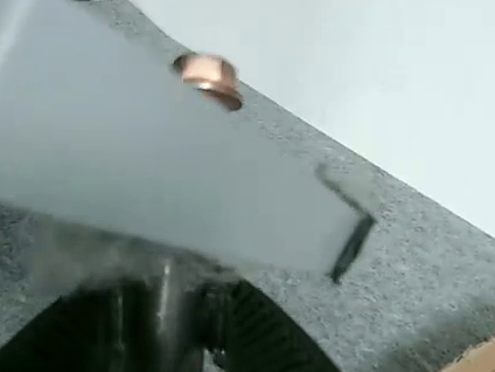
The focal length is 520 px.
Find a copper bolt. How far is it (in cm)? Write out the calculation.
Location: (208, 71)
Edges: (181, 55), (239, 92)
Apparent span = √((239 - 181)² + (92 - 55)²) = 69 px
Physical span ≈ 1.6 cm
Depth = focal length × physical span / apparent span = 520 × 1.6 / 69 = 12.1 cm
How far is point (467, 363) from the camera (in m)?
0.257
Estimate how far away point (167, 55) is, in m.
0.632
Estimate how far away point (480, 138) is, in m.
0.438
